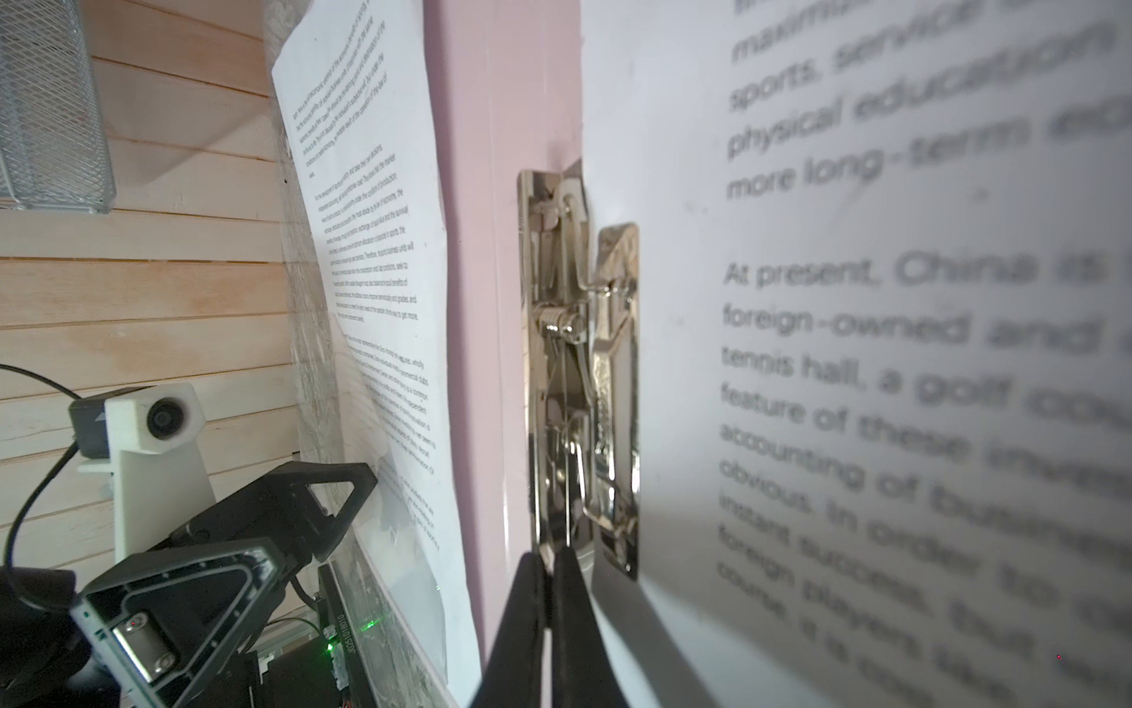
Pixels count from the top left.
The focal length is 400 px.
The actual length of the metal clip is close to 3.2 inches.
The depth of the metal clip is 3.4 inches.
